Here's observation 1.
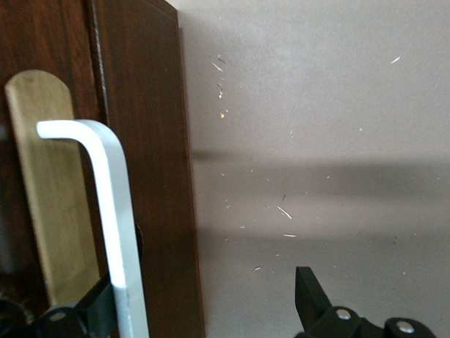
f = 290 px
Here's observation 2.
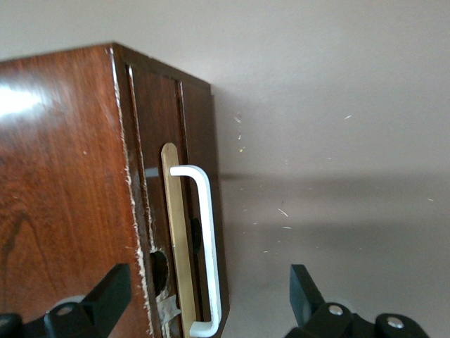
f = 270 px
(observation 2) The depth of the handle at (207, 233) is 23.4 centimetres.
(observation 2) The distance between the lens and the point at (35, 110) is 19.3 centimetres.
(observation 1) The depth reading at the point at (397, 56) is 20.8 centimetres.
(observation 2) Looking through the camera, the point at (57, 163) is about 19.7 centimetres away.
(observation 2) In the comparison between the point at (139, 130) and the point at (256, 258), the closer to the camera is the point at (139, 130).
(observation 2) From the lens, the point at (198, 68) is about 37.1 centimetres away.
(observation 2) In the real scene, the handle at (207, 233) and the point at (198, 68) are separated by 23.8 centimetres, point to point.
